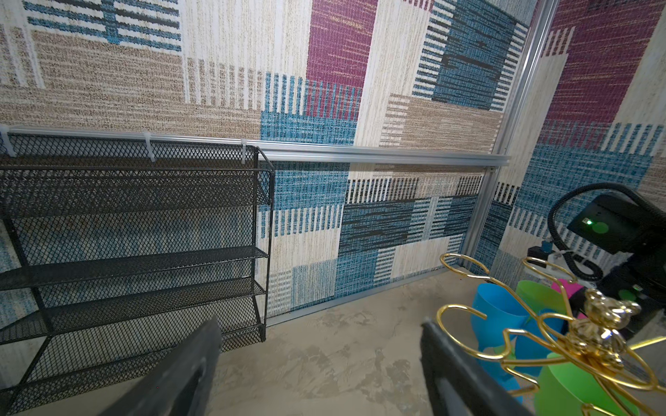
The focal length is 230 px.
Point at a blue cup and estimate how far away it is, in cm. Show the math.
Position in the image: (491, 292)
Edges: (473, 331), (512, 295)
Span in pixels = sqrt((512 - 473)^2 + (331 - 295)^2) = 53 px
Actual span ≈ 10.2 cm
Distance = focal length * actual span / span in pixels = 230 * 10.2 / 53 = 44.3 cm
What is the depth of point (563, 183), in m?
0.649
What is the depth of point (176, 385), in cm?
6.4
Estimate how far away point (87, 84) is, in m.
0.317
